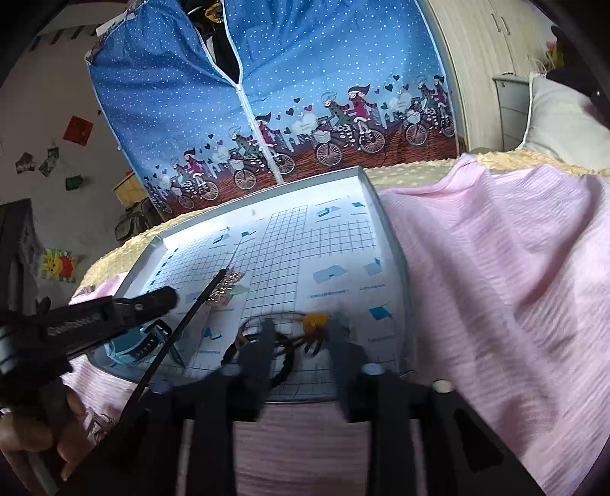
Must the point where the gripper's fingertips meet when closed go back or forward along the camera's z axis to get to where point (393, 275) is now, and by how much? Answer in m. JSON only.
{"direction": "forward", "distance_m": 0.029}

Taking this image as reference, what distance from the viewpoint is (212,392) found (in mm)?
65

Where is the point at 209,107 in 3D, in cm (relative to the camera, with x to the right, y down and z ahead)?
(-36.6, -62.6, 72.0)

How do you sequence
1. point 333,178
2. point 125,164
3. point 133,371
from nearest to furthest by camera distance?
1. point 133,371
2. point 333,178
3. point 125,164

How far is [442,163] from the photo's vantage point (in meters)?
0.324

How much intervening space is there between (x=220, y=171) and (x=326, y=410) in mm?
1004

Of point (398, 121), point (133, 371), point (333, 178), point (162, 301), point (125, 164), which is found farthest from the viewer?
point (125, 164)

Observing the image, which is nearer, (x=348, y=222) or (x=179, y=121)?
(x=348, y=222)

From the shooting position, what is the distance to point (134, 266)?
12.03 inches

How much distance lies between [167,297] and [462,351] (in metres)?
0.204

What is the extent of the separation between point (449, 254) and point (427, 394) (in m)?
0.098

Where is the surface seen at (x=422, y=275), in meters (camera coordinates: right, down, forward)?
(0.083, 0.007, 0.147)

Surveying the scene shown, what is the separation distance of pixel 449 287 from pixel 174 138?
1.115m

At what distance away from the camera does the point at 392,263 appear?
0.516ft

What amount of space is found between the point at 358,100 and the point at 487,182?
70.6 cm

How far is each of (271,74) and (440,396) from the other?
0.931 m

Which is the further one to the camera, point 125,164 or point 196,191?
point 125,164

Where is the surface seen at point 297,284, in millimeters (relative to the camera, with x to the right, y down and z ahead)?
(-3, 15, 197)

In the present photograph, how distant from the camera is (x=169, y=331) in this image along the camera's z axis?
0.194m

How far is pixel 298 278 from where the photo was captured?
20.2 centimetres

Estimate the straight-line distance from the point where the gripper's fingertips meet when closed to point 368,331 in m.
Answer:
0.045

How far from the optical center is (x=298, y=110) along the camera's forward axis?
2.306 feet

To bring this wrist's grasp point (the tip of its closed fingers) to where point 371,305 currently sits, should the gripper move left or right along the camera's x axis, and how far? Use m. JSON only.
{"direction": "right", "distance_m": 0.048}

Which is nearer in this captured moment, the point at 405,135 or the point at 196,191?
the point at 405,135

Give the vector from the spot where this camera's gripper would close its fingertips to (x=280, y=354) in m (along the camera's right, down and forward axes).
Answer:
(-0.015, 0.023, 0.021)

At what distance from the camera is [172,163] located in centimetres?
90.1

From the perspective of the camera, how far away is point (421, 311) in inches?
5.27
